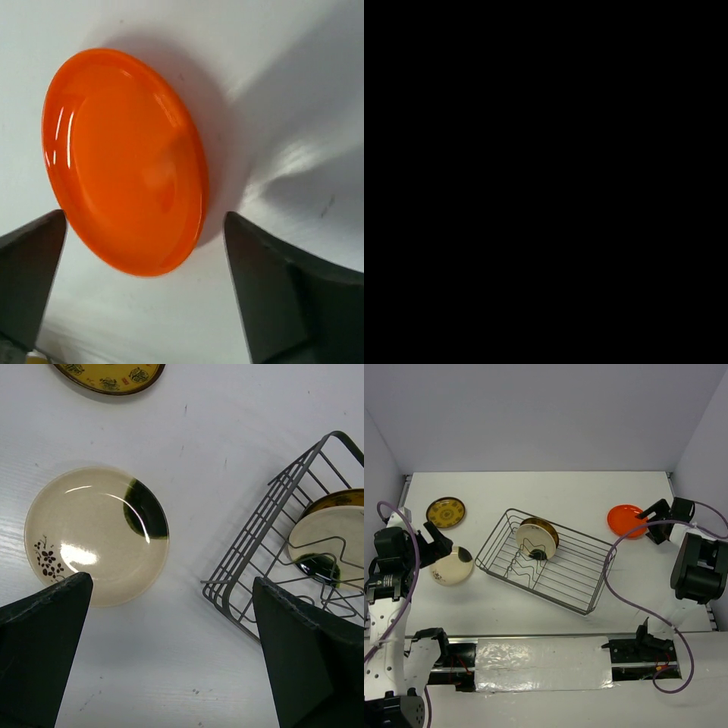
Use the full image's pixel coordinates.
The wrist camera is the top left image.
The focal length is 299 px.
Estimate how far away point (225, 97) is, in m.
0.155
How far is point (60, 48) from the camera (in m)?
0.225
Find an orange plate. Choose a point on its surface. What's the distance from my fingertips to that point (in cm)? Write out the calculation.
Where the fingertips would meet: pixel (143, 218), depth ≈ 14.9 cm
Orange plate: pixel (126, 159), depth ≈ 20.7 cm
Ahead = object depth − fingertip depth = 20.7 − 14.9 = 5.8 cm
Right of the fingertips ≈ -1.4 cm
Down from the fingertips ≈ -3.3 cm
Total distance = √(ahead² + right² + down²) = √(5.8² + (-1.4)² + (-3.3)²) = 6.8 cm
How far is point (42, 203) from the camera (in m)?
0.313
